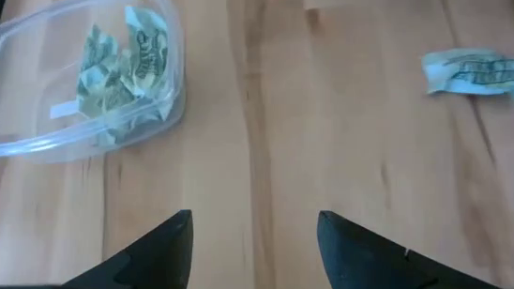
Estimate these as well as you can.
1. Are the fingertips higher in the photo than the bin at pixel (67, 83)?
No.
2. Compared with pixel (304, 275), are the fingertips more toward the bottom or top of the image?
Top.
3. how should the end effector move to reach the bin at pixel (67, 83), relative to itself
139 millimeters left, 39 millimeters up, 151 millimeters forward.
